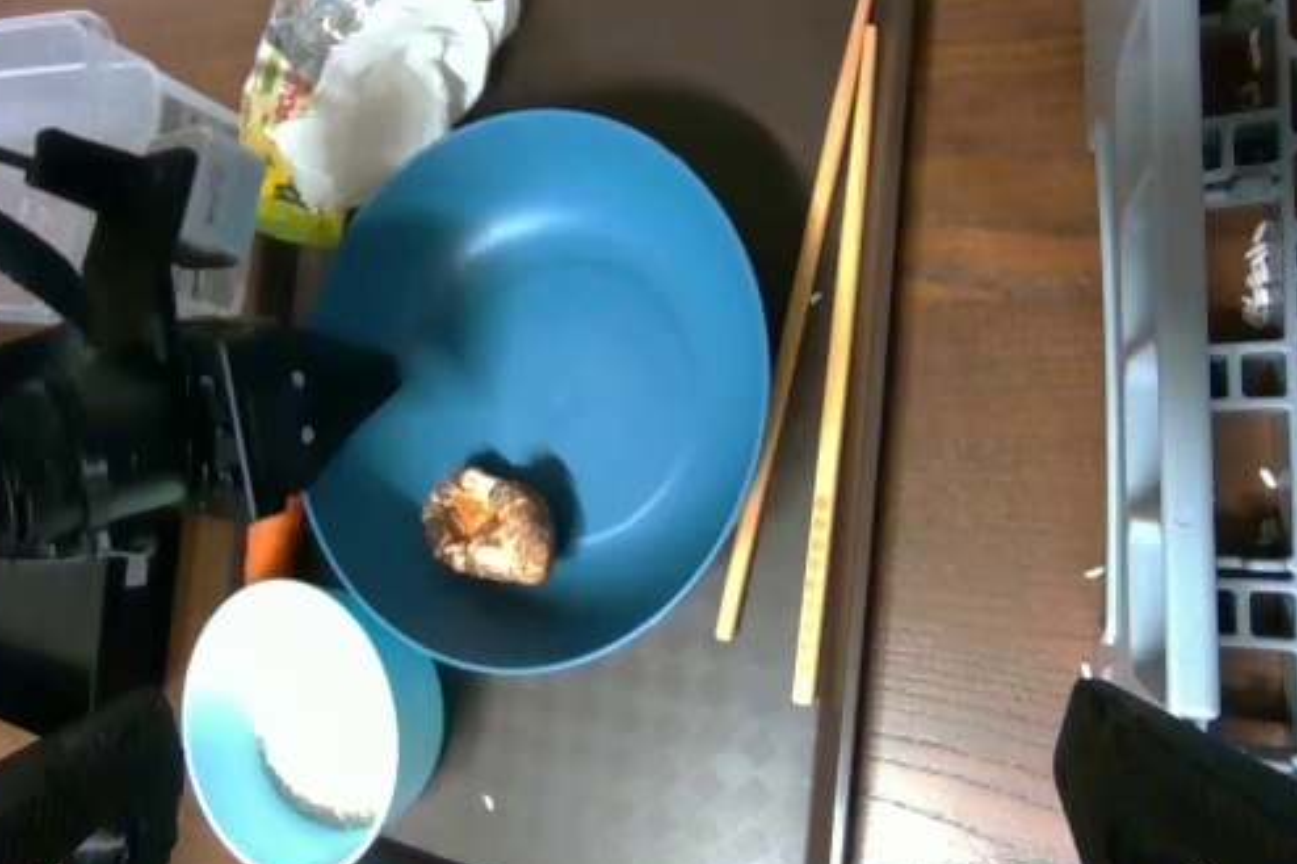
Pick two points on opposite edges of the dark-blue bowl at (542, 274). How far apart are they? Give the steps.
Actual span ≈ 20.3 cm
Edge pixels: (531, 671), (547, 112)
Apparent span = √((547 − 531)² + (671 − 112)²) = 559 px
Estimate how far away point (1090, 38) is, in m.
0.269
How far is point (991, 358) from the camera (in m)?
0.285
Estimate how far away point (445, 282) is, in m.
0.363
